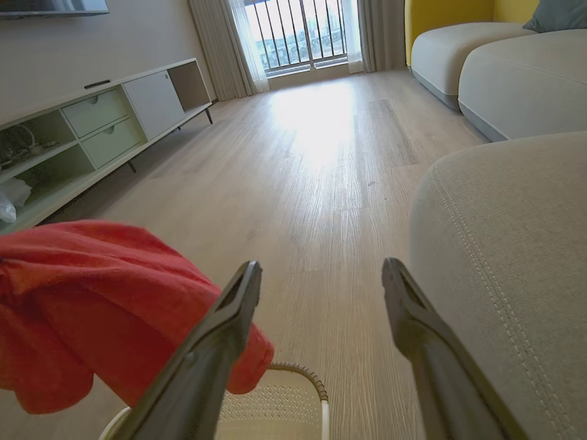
Give me the range from the camera to pixel (x=510, y=183). Reply in plain English. The estimated depth of pixel (x=510, y=183) from the camera is 33.1 centimeters.
Are the camera and pixel (x=302, y=139) separated by more than 90 centimeters? yes
Guess how far pixel (x=355, y=184) is from the lens. Reply in plain English. Looking through the camera, pixel (x=355, y=184) is about 116.6 centimeters away.
Pixel (x=443, y=98) is how far from the camera? Reply in plain English. Pixel (x=443, y=98) sits 160.1 centimeters from the camera.
If I'm looking through this camera, how far away is pixel (x=345, y=227)? Reply in plain English. Pixel (x=345, y=227) sits 95.1 centimeters from the camera.
